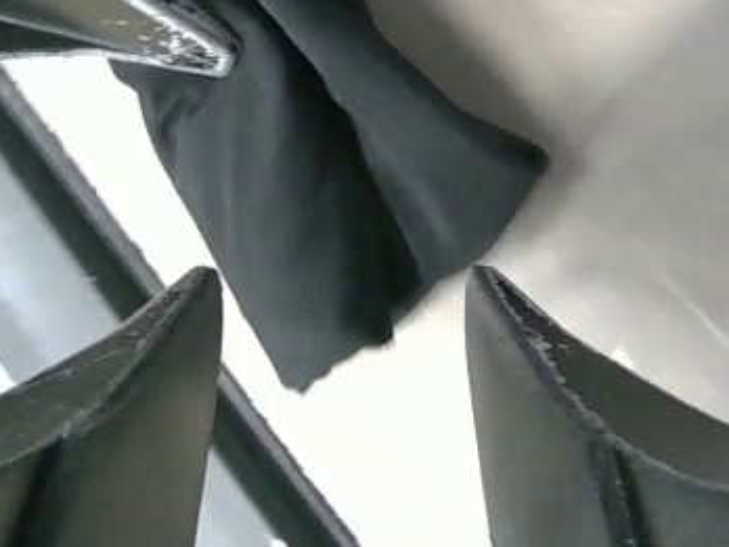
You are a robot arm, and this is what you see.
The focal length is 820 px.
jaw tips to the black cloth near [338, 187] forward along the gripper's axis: 21 mm
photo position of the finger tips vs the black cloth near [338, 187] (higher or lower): lower
